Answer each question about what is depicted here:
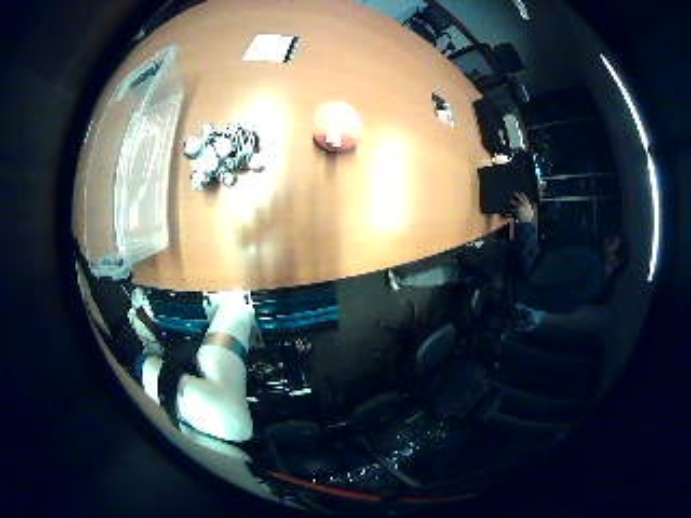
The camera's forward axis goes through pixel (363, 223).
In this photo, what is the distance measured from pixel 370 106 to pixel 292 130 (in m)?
0.27

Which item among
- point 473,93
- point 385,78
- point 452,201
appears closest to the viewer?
point 385,78

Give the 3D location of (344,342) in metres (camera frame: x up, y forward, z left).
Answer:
(-1.121, 1.278, 0.189)

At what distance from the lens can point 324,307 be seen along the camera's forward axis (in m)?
0.43

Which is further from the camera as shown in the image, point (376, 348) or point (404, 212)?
point (376, 348)

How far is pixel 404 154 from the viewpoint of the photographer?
0.53 metres

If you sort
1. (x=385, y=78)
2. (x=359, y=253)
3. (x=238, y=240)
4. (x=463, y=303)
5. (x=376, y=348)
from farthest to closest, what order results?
(x=463, y=303) > (x=376, y=348) > (x=385, y=78) > (x=359, y=253) > (x=238, y=240)

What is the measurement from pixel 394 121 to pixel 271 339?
0.79m

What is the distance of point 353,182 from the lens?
0.43 meters

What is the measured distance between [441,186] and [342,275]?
20.63 inches

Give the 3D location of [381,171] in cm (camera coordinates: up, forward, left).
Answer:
(15.2, 48.0, -5.0)

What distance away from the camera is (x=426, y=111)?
59.9cm

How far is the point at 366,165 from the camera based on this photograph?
17.84 inches

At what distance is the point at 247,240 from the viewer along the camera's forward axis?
1.014ft

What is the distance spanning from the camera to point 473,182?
798mm

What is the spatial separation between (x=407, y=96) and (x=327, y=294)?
0.78m

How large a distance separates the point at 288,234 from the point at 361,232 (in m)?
0.19

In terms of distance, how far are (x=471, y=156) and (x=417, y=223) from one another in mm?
634

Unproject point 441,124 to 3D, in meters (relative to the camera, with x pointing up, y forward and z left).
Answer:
(0.463, 0.652, -0.365)

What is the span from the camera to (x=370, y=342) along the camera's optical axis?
4.617ft

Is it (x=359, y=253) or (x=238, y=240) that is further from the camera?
(x=359, y=253)

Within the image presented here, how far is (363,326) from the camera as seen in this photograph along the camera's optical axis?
4.504 feet

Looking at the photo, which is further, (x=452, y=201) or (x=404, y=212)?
(x=452, y=201)
